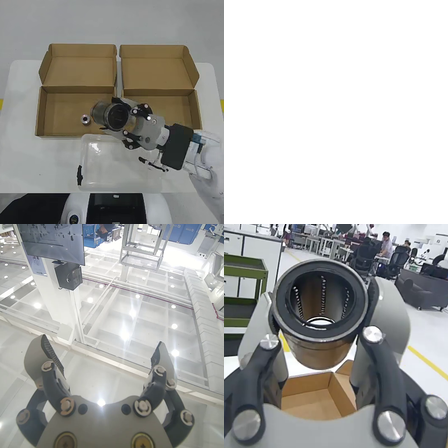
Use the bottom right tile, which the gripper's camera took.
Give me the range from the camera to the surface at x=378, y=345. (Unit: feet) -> 0.3
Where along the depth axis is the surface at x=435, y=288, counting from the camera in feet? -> 10.7
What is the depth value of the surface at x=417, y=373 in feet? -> 6.0
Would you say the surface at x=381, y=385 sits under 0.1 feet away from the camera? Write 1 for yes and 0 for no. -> 0
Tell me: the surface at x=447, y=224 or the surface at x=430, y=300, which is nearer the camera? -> surface at x=430, y=300
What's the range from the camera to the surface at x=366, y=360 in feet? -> 0.3
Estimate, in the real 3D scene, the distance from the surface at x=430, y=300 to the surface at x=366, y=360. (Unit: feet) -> 12.2
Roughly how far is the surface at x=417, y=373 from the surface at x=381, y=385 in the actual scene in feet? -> 6.3
